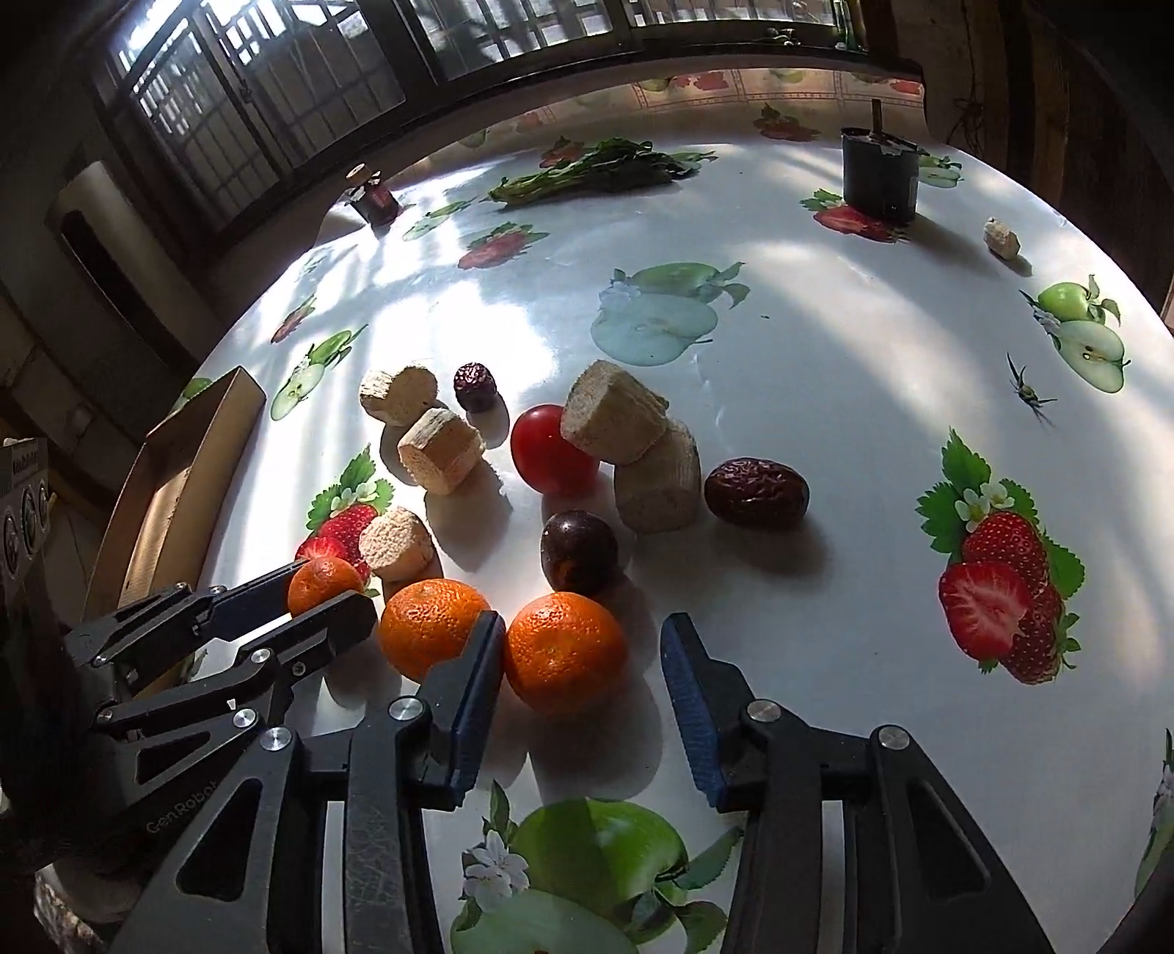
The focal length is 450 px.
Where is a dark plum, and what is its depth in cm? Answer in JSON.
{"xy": [580, 551], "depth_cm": 12.7}
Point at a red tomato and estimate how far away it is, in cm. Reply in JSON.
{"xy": [548, 449], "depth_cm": 14.3}
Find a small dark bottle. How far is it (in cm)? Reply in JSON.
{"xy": [376, 198], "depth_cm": 48.5}
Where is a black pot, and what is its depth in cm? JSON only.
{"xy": [880, 174], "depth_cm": 18.3}
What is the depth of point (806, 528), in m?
0.129
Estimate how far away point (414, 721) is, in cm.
7.1
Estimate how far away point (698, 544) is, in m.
0.138
